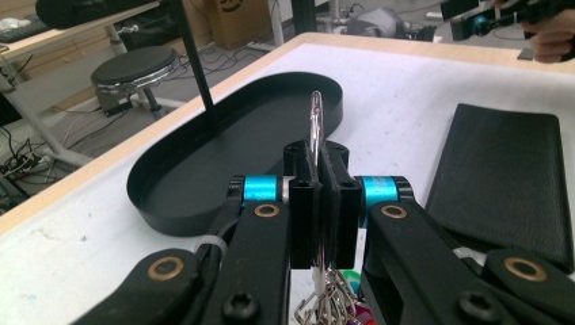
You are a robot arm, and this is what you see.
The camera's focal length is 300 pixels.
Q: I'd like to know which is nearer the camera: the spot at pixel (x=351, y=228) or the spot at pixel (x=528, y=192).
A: The spot at pixel (x=351, y=228)
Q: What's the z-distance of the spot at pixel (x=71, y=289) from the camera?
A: Approximately 25.3 centimeters
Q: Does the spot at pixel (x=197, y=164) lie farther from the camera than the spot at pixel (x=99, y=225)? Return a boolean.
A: True
